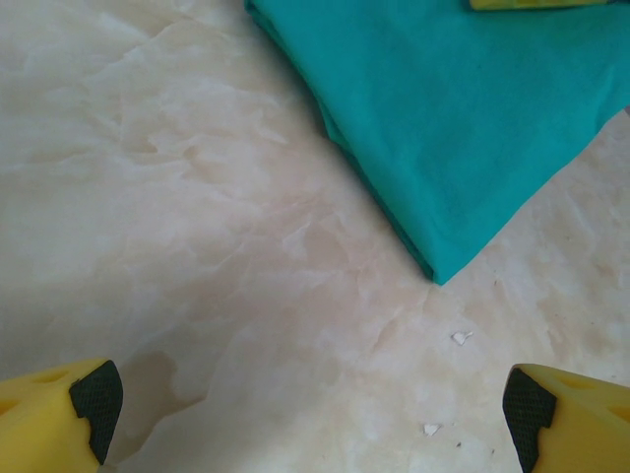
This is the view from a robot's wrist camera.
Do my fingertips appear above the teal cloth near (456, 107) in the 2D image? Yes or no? No.
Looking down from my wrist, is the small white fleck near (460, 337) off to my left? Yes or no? No.
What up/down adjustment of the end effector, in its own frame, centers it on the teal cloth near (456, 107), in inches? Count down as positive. -1.8
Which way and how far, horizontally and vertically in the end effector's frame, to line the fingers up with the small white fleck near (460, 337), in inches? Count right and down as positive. 3.1, 2.6
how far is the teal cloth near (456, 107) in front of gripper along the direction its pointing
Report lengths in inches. 5.8
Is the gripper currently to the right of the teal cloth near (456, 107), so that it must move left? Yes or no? No.
